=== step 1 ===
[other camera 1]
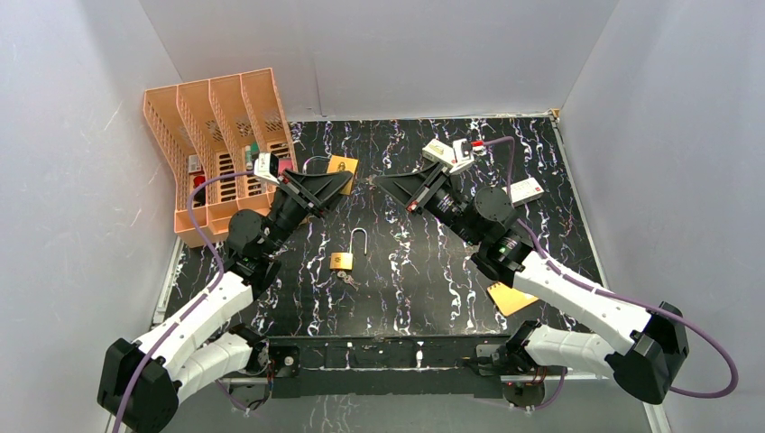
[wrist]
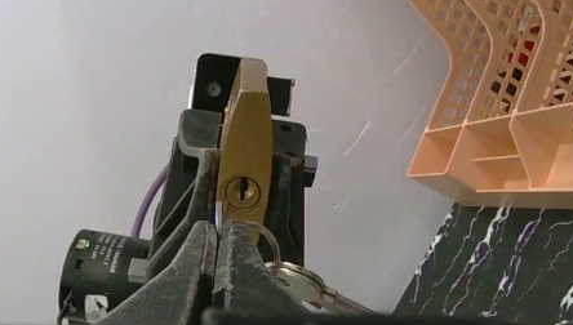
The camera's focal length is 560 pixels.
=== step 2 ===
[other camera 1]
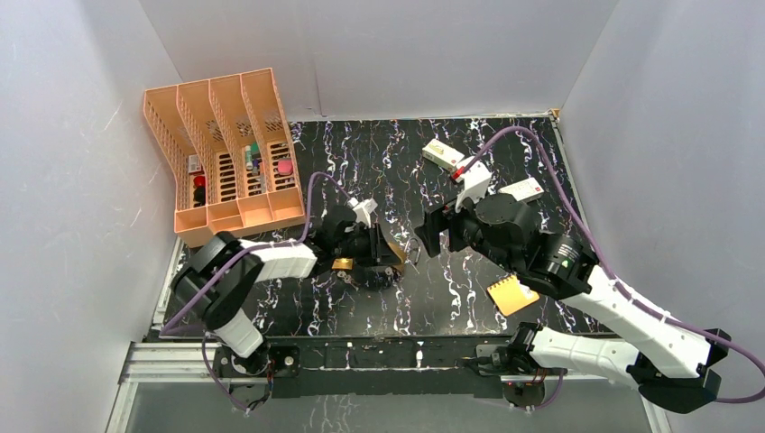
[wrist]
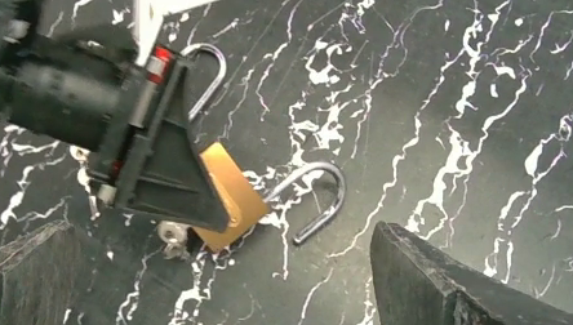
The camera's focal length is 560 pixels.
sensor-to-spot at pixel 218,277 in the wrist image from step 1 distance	10 cm
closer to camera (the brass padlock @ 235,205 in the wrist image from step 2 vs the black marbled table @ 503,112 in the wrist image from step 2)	the brass padlock
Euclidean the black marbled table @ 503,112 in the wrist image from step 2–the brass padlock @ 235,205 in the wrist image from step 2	23 cm
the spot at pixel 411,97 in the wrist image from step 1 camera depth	78 cm
